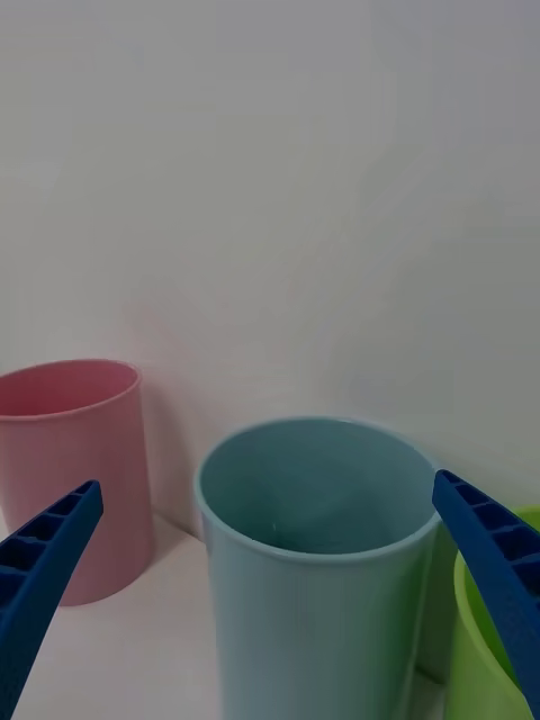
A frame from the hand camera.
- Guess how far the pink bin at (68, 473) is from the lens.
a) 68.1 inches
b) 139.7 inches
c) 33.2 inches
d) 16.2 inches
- d
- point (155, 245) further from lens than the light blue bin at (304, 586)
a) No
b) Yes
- b
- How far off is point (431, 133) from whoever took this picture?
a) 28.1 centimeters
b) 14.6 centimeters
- a
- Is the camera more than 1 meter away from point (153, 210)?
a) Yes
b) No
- b
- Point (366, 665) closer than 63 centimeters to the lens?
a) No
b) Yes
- b
